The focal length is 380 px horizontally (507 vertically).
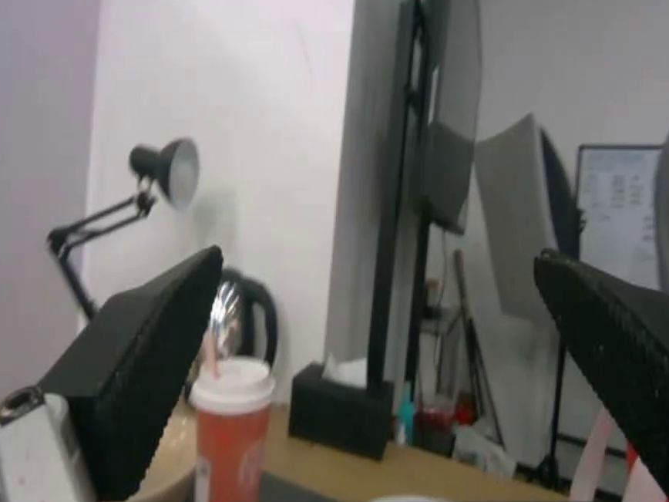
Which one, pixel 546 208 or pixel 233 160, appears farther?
pixel 546 208

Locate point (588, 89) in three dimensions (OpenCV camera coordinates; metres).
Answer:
(1.710, -0.815, 2.462)

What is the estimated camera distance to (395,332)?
4.183 feet

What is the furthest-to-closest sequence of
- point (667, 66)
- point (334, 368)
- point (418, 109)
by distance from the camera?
point (667, 66) → point (418, 109) → point (334, 368)

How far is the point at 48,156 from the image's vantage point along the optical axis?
110.0 centimetres

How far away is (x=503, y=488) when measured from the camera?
700 millimetres

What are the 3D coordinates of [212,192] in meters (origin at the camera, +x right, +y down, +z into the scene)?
(-0.327, -0.118, 1.019)

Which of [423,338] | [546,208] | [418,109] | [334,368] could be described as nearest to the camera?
[334,368]

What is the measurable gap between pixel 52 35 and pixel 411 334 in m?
1.343

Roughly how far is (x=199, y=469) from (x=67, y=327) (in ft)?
3.453

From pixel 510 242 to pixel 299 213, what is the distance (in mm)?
1176

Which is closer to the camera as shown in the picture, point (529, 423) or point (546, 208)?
point (546, 208)

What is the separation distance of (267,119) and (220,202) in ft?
0.693

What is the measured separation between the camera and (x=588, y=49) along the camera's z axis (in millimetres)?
2467

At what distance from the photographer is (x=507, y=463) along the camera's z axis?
71.60 inches

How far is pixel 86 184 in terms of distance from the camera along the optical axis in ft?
3.883

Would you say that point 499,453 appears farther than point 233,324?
Yes

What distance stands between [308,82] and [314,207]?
0.226 m

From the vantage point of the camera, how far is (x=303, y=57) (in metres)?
0.917

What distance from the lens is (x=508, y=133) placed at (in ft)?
5.161

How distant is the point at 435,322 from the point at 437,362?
204mm

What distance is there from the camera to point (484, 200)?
1.830 m

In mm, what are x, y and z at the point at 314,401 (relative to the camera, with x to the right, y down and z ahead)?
(-41, 229, 762)
